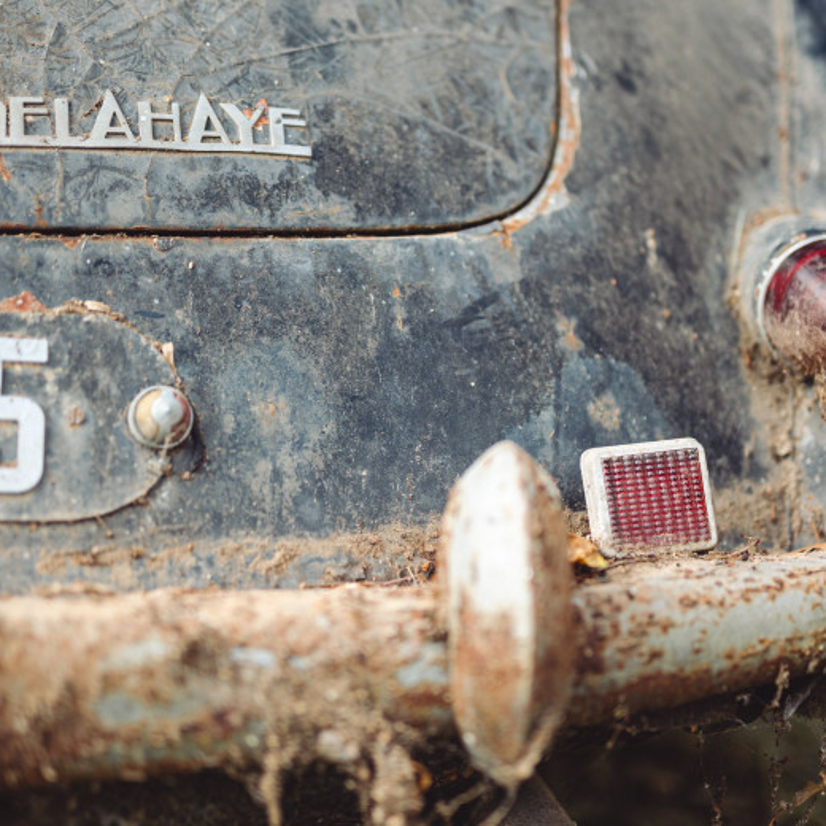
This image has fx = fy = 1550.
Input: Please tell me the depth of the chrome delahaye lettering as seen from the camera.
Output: 79.7 cm.
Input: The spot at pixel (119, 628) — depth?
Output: 65.4 cm.
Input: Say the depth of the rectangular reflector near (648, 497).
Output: 80.0 cm.
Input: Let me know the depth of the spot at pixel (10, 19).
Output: 79.7 cm.
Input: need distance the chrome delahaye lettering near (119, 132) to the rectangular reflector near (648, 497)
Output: 33.0 cm.
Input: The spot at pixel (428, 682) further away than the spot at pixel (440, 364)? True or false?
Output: False.
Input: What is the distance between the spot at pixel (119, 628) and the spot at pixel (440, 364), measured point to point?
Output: 23.9 cm.
